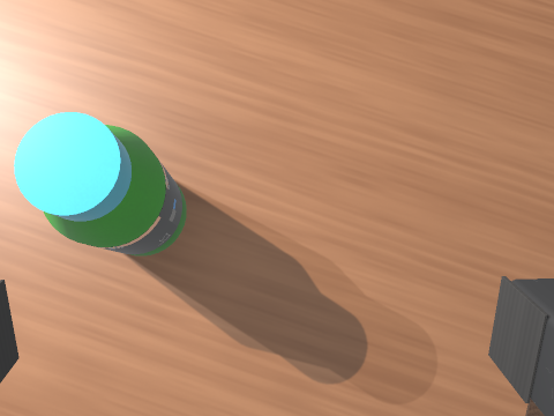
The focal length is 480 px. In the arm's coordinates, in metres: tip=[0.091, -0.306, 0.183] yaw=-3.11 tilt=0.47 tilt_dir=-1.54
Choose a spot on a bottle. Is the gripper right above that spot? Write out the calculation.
Bottle: at (99, 185)
Where the gripper would land: (252, 299)
Offset right in the picture: about -0.043 m
Offset up in the picture: about 0.034 m
Picture right, in the arm's axes = (cos(yaw), sin(yaw)) = (cos(-3.11), sin(-3.11)) = (-1.000, -0.032)
Picture up, in the arm's axes = (-sin(yaw), cos(yaw)) = (0.032, -1.000)
Move = offset right * picture right + offset up * picture up = -0.043 * (-1.000, -0.032) + 0.034 * (0.032, -1.000) = (0.044, -0.033) m
New position = tip + move = (0.091, -0.306) + (0.044, -0.033) = (0.135, -0.339) m
Distance to move = sqrt(0.044^2 + (-0.033)^2) = 0.055 m
Lined up (within 0.02 m)? 0.055 >= 0.02, so no
